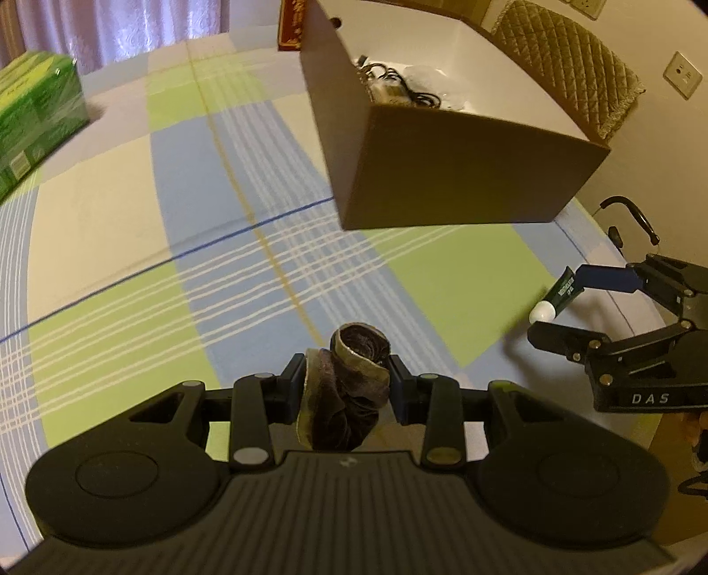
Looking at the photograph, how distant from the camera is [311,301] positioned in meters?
0.226

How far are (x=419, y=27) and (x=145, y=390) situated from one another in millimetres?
554

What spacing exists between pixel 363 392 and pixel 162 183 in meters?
0.251

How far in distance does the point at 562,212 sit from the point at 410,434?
0.317m

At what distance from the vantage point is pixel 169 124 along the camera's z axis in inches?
11.54

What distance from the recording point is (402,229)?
0.271 m

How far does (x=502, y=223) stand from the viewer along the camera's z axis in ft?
0.976

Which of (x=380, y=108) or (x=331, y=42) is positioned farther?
(x=331, y=42)

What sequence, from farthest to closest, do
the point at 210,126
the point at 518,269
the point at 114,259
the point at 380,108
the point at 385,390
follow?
the point at 210,126 → the point at 518,269 → the point at 114,259 → the point at 380,108 → the point at 385,390

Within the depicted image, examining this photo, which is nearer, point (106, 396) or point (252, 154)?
point (106, 396)

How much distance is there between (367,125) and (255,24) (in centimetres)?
131.5

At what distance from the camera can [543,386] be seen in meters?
0.220

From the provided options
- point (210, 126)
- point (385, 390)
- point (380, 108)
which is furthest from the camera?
point (210, 126)

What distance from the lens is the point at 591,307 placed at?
270 millimetres

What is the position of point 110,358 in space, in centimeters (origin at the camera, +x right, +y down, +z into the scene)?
(-16.1, 5.2, 17.7)

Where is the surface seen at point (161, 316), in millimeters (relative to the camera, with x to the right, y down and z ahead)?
(-128, 24, 200)

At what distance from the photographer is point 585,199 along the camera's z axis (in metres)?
0.711

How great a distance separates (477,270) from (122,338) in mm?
280

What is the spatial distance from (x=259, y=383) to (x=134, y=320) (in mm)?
150

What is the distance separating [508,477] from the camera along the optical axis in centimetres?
4.8

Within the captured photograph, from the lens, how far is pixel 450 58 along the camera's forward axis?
0.431 meters

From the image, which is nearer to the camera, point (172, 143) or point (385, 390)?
point (385, 390)

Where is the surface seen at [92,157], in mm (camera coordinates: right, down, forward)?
(-273, -134, 255)
